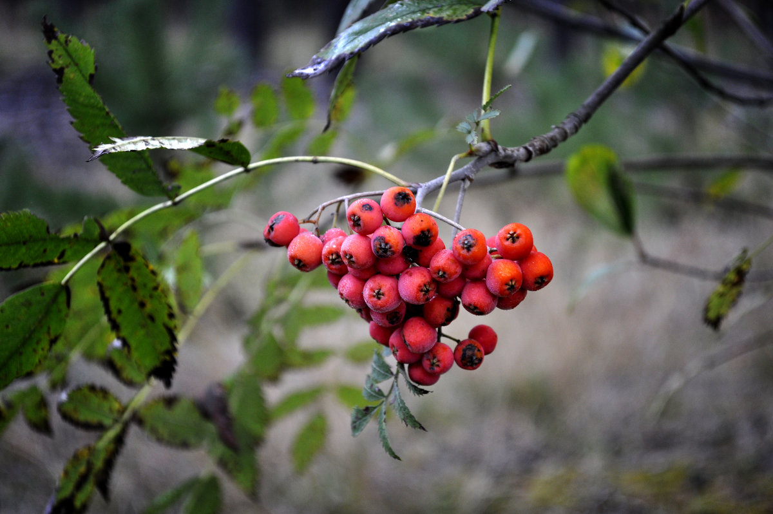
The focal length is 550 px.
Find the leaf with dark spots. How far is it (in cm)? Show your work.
Location: (140, 312)
Endpoints: (113, 247), (167, 386)
Span in the image = √((167 − 113)² + (386 − 247)²) = 149 px
Real span ≈ 4.1 cm
Depth = focal length × real span / span in the image = 550 × 4.1 / 149 = 15.1 cm
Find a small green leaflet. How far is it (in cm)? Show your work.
Location: (96, 112)
Endpoints: (42, 24), (149, 196)
Span in the image = √((149 − 42)² + (196 − 24)²) = 203 px
Real span ≈ 5.3 cm
Depth = focal length × real span / span in the image = 550 × 5.3 / 203 = 14.4 cm
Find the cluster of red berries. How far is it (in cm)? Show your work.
Location: (418, 277)
Endpoints: (265, 232), (520, 302)
Span in the image = √((520 − 265)² + (302 − 232)²) = 264 px
Real span ≈ 6.1 cm
Depth = focal length × real span / span in the image = 550 × 6.1 / 264 = 12.7 cm
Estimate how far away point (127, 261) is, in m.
0.151
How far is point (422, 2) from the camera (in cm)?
13.7
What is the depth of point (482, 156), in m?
0.132
